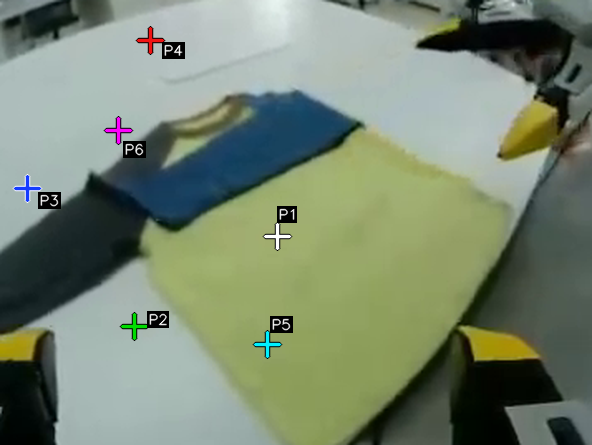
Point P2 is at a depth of 11 inches.
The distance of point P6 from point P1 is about 12 inches.
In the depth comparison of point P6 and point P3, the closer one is point P3.
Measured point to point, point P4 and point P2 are 29 inches apart.
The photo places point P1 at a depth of 14 inches.
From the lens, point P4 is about 29 inches away.
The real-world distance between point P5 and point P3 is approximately 15 inches.
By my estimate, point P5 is 11 inches from the camera.
